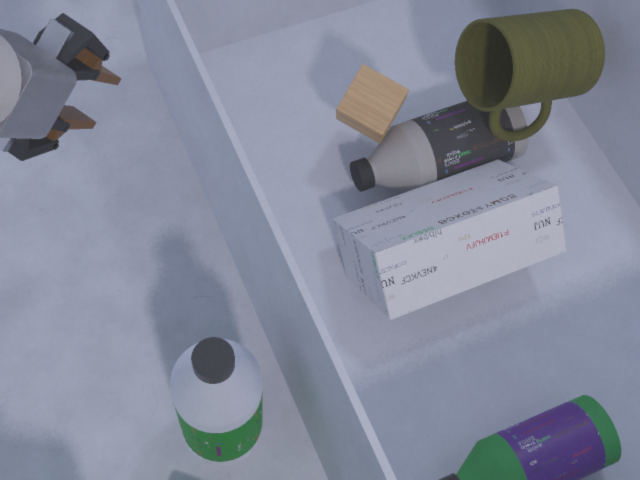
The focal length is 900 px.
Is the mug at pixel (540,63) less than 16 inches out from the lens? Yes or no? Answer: No
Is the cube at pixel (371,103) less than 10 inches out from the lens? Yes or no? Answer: No
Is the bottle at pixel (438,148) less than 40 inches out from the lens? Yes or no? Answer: Yes
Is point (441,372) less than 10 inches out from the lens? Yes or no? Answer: No
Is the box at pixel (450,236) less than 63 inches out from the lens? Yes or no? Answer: Yes
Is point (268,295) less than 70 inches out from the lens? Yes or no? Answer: Yes
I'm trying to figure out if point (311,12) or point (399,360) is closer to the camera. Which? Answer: Point (399,360)
